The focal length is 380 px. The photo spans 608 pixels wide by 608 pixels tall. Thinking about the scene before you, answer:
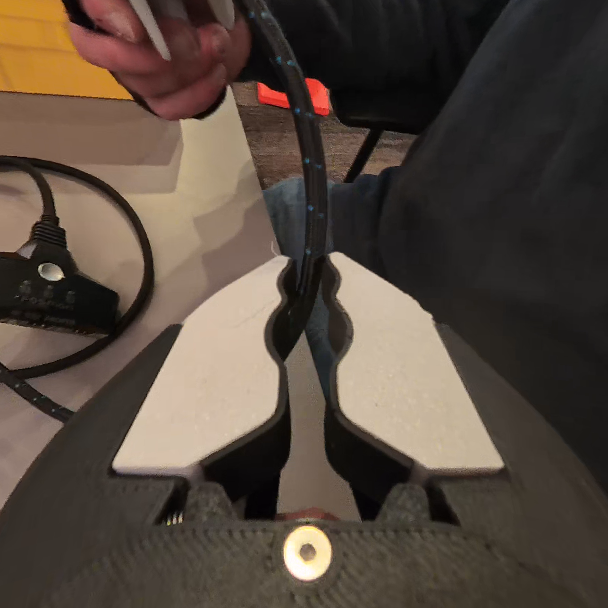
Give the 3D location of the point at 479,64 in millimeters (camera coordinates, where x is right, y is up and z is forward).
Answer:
(142, 193, 297)

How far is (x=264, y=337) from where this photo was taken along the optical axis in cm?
9.0

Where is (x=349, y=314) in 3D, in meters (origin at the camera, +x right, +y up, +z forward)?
(0.012, -0.003, 0.097)

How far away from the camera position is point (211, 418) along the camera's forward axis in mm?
72

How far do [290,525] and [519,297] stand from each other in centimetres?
26.7

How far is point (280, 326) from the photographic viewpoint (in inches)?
3.98

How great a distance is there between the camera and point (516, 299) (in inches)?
10.59

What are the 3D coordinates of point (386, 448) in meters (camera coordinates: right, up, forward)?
(0.014, -0.025, 0.066)

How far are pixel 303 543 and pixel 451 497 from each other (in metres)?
0.024

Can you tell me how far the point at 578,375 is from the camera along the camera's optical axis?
267mm

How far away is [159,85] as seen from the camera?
0.675 ft

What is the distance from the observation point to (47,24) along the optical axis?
0.314m

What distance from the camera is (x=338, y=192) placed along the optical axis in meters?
0.453

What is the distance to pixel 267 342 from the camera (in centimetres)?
8.9
